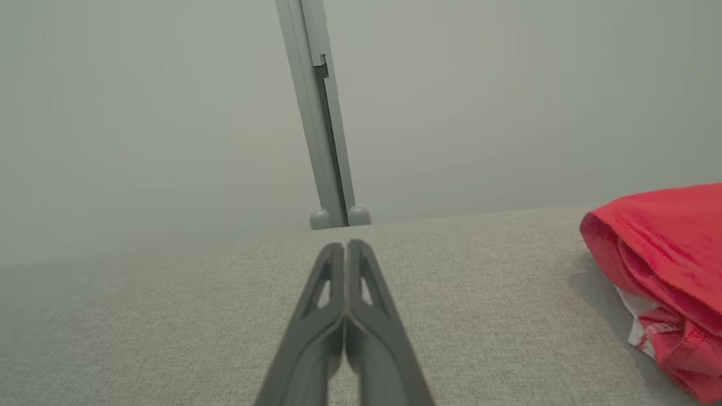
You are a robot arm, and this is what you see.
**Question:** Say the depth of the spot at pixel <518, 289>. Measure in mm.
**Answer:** approximately 264 mm

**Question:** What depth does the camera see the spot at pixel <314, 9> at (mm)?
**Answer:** approximately 578 mm

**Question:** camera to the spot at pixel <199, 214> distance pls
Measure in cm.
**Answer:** approximately 72.2 cm

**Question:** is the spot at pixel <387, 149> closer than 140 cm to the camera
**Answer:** yes

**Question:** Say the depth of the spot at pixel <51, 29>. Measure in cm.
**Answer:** approximately 59.9 cm

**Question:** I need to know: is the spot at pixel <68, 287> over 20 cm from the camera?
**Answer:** yes

